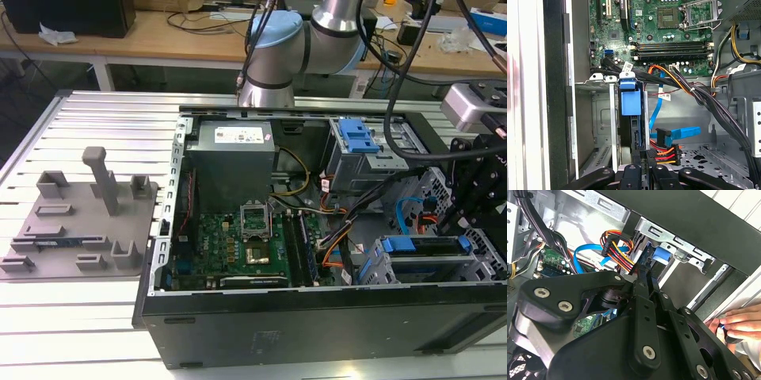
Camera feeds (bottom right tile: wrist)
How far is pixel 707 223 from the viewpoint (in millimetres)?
130

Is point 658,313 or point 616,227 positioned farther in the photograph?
point 616,227

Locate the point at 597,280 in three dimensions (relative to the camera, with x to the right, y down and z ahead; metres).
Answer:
(-0.022, -0.002, 0.099)

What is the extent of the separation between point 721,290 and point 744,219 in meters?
0.210

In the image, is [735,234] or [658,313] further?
[735,234]

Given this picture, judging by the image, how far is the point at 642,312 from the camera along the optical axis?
3.34 inches

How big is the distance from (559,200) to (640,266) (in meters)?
0.168

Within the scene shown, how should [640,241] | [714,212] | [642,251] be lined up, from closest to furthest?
[714,212] < [642,251] < [640,241]

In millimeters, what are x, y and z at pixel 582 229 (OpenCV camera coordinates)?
(-97, -105, 298)

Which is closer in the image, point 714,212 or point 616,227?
point 714,212

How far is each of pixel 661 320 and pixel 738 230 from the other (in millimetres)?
103

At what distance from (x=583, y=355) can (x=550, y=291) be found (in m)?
0.034

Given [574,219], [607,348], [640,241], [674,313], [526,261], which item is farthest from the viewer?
[526,261]

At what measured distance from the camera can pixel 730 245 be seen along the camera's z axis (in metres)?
0.138

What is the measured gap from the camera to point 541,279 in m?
0.076

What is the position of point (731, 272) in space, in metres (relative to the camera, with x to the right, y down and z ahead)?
(0.096, -0.012, 0.153)

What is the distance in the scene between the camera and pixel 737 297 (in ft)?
1.259

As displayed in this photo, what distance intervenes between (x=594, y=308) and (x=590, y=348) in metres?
0.049

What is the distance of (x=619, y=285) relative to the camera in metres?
0.111

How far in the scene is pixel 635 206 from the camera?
0.407 feet

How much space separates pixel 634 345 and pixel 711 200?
4.84 inches

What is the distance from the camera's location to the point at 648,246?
16.8cm

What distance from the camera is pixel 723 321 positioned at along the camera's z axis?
1.274ft
